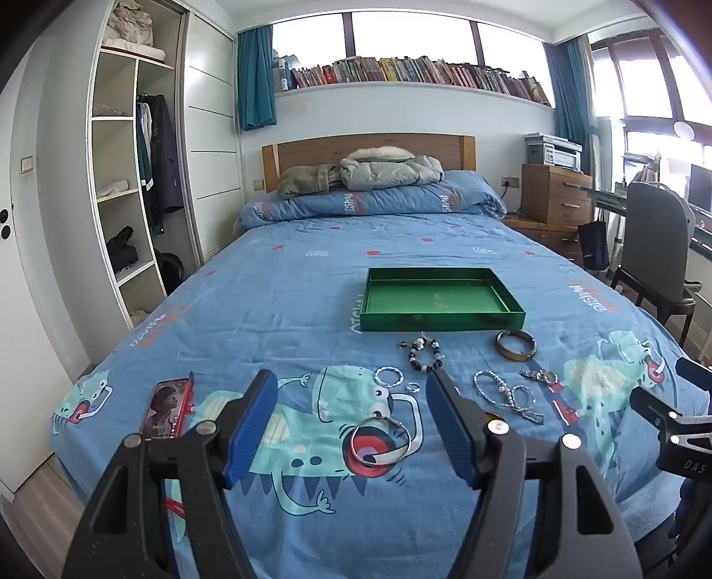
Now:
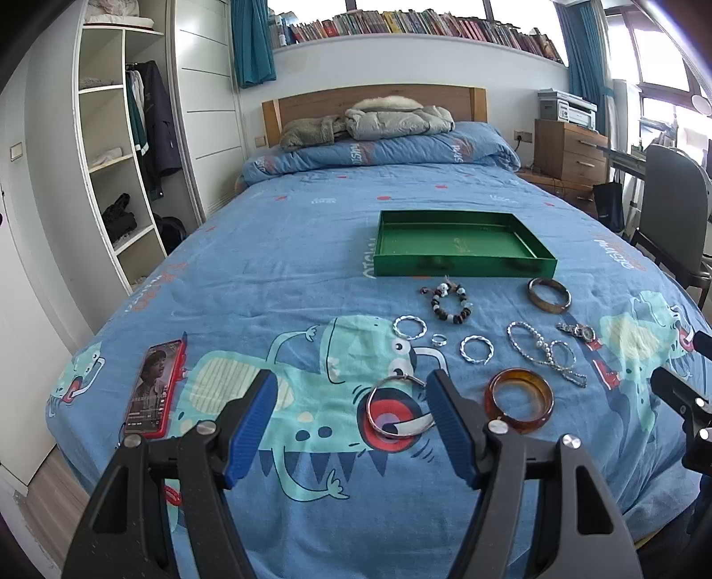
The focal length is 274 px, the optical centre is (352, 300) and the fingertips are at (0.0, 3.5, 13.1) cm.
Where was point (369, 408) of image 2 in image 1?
[352, 442]
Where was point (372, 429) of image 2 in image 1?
[354, 459]
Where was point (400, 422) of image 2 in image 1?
[378, 454]
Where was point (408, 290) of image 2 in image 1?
[389, 344]
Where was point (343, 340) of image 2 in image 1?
[332, 387]
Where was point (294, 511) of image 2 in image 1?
[289, 524]
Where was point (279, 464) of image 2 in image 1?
[277, 485]
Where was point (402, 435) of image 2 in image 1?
[379, 464]
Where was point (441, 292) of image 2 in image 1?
[417, 346]
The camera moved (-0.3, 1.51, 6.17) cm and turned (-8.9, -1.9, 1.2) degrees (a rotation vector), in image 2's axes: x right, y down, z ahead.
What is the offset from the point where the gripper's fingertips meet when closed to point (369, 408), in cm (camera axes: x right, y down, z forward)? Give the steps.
Same point in image 1: (352, 442)
Lens distortion: too large to triangulate
Depth ≈ 24.8 cm
Right of the camera ≈ 1.6 cm
Down from the camera ≈ 10.4 cm
From the fingertips = (right, down, depth) - fingertips = (1.6, 10.4, 24.8) - (0.0, 3.5, 13.1) = (1.6, 6.9, 11.7) cm
Would closing now pinch that exact spot? no
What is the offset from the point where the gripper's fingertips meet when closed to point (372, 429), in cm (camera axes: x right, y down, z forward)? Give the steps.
Same point in image 1: (354, 459)
Lens distortion: too large to triangulate
Depth ≈ 23.1 cm
Right of the camera ≈ 1.8 cm
Down from the camera ≈ 11.9 cm
From the fingertips = (right, down, depth) - fingertips = (1.8, 11.9, 23.1) - (0.0, 3.5, 13.1) = (1.8, 8.4, 10.0) cm
Would closing now pinch that exact spot? no
